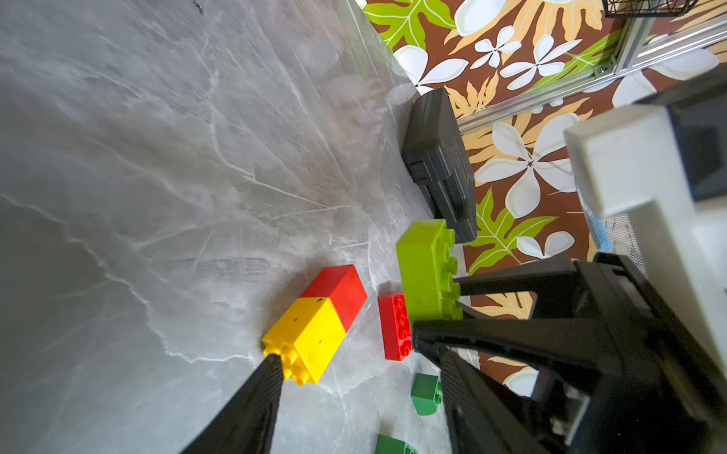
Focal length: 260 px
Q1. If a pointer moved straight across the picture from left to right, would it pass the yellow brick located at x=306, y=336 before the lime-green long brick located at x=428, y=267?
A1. yes

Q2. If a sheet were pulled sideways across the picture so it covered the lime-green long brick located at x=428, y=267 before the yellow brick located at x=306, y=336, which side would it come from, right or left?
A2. right

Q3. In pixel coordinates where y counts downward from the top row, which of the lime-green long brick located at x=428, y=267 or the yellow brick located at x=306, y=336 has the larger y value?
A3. the yellow brick

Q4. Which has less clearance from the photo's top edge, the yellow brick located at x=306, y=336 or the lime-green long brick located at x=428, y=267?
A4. the lime-green long brick

